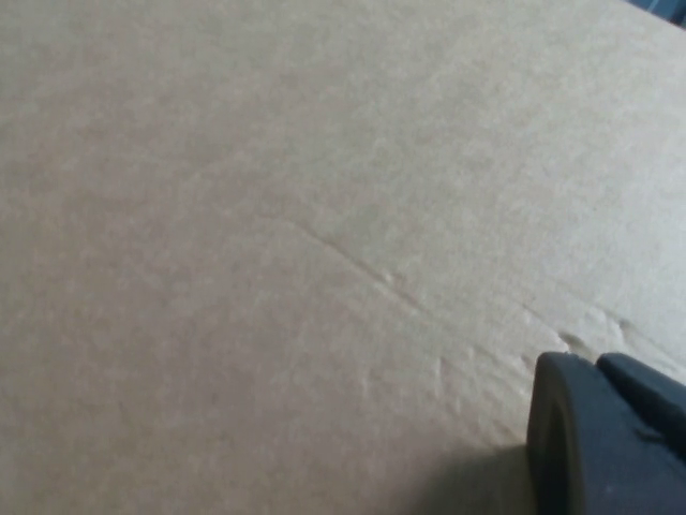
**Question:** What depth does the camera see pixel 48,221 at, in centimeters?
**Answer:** About 13.5 cm from the camera.

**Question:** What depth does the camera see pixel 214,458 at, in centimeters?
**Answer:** About 11.0 cm from the camera.

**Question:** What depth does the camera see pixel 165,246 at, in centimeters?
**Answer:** About 13.6 cm from the camera.

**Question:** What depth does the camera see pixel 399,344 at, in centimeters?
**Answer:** About 13.1 cm from the camera.

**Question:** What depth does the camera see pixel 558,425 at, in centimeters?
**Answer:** About 9.8 cm from the camera.

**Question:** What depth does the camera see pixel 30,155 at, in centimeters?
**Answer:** About 14.6 cm from the camera.

